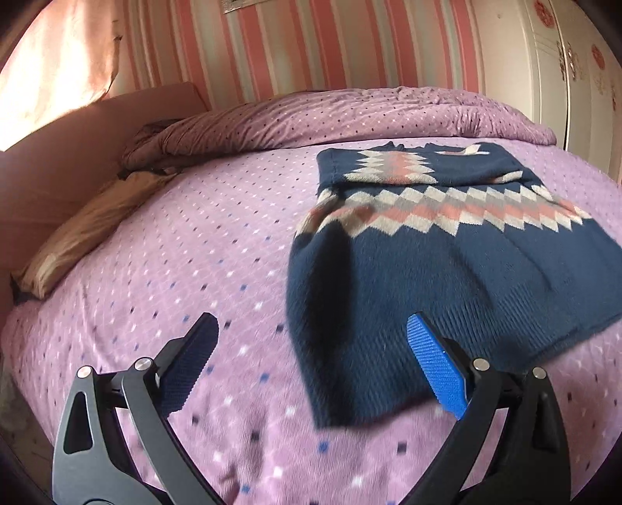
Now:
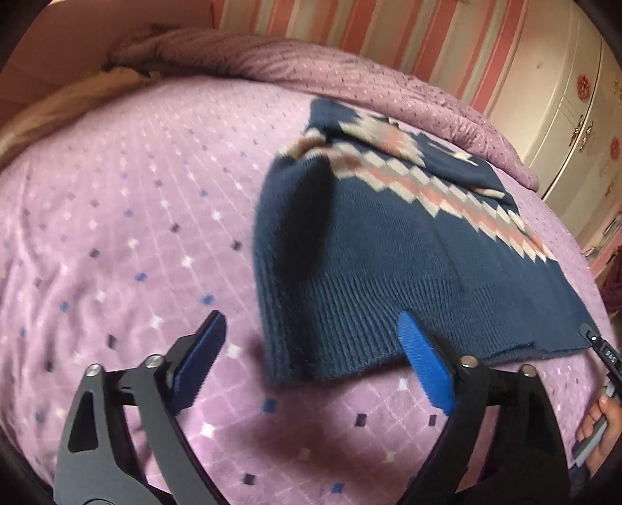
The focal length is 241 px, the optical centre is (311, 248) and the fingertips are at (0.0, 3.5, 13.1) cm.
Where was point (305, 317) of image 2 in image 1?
[340, 376]
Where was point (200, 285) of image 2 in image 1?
[256, 367]
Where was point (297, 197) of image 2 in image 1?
[318, 273]
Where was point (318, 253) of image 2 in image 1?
[346, 319]
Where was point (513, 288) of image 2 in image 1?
[548, 275]
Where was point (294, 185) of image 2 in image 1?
[314, 262]
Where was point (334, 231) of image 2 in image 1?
[357, 293]
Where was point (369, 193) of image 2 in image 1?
[384, 240]
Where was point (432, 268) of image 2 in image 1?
[453, 297]
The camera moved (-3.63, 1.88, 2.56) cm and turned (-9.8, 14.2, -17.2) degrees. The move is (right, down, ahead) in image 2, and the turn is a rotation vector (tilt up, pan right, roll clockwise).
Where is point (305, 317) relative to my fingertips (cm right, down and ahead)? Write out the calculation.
In image 1: (340, 376)
Lens distortion: noticeable, but triangulation still works here
Without the rotation = (340, 376) rotated by (9.8, -14.2, 17.2) degrees = (249, 323)
Parallax in x = 249 − 305 = -56 px
Pixels from centre = 249 − 311 = -62 px
Depth = (focal length × move right − pixels from centre × move ahead) ÷ parallax = (241 × (-3.63) − (-62) × 2.56) ÷ (-56) = (-874.83 − (-158.72)) ÷ (-56) = -716.11 ÷ (-56) = 12.8 cm
Right of the camera = (x − centre x) × depth ÷ focal length = (305 − 311) × 12.8 ÷ 241 = -0.3 cm
Down from the camera = (y − centre y) × depth ÷ focal length = (317 − 248) × 12.8 ÷ 241 = 3.7 cm
Offset = (right, down, depth) − fingertips = (-0.3, 3.7, 12.8) − (0.0, 3.5, 13.1) = (-0.3, 0.2, -0.3) cm
Between the fingers? yes
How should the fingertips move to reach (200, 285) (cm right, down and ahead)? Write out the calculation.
In image 1: (256, 367)
Lens distortion: noticeable, but triangulation still works here
Without the rotation = (256, 367) rotated by (9.8, -14.2, 17.2) degrees = (165, 298)
Parallax in x = 165 − 200 = -35 px
Pixels from centre = 165 − 311 = -146 px
Depth = (focal length × move right − pixels from centre × move ahead) ÷ parallax = (241 × (-3.63) − (-146) × 2.56) ÷ (-35) = (-874.83 − (-373.76)) ÷ (-35) = -501.07 ÷ (-35) = 14.3 cm
Right of the camera ≈ -7.1 cm
Down from the camera ≈ 2.4 cm
Offset = (right, down, depth) − fingertips = (-7.1, 2.4, 14.3) − (0.0, 3.5, 13.1) = (-7.1, -1.1, 1.2) cm
Between the fingers? no
